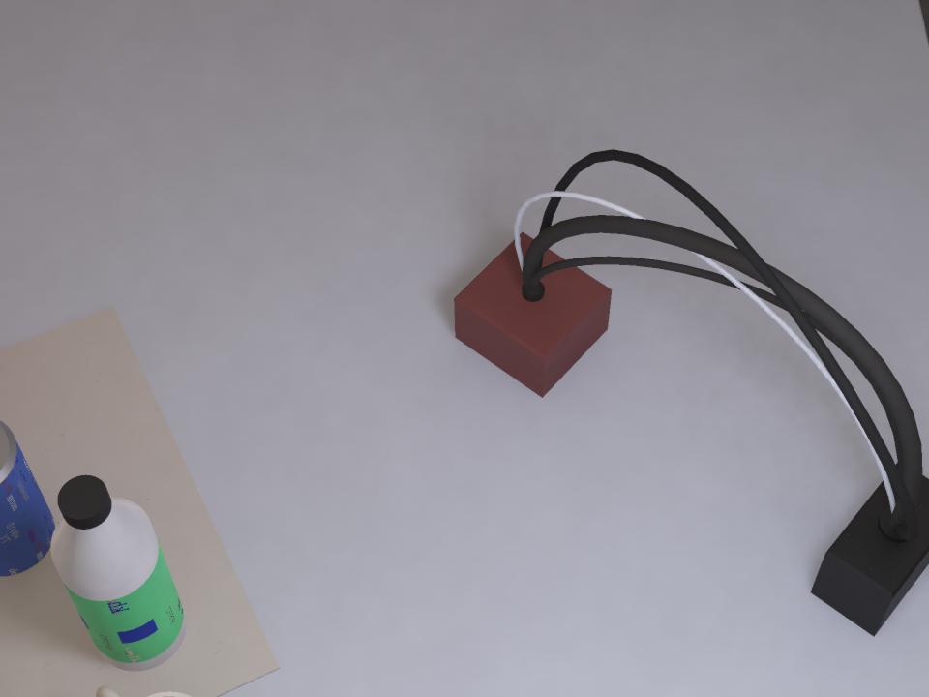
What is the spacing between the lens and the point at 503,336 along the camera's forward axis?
3.959ft

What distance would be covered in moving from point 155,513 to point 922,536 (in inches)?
21.25

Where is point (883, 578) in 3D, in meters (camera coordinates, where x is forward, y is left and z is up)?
(1.076, -0.277, -0.152)

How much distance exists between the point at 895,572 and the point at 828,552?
0.045 m

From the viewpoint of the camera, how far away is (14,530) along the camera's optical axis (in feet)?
3.639

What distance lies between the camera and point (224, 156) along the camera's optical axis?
1.370 meters

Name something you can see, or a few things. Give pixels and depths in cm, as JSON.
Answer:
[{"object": "bottle", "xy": [117, 576], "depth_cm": 100.3}]

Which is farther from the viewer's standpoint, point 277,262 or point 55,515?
point 277,262

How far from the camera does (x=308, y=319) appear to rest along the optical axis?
1.277 m

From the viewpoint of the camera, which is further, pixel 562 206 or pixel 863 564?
pixel 562 206

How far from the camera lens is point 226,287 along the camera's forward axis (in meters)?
1.296

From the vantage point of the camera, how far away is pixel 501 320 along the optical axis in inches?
47.46

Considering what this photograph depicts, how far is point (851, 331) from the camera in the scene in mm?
984

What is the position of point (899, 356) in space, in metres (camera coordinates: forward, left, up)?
(1.251, -0.334, -0.006)

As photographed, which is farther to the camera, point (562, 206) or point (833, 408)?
point (562, 206)

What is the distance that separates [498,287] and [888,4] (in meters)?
0.499

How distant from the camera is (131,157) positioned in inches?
53.98

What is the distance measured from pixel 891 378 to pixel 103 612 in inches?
20.23
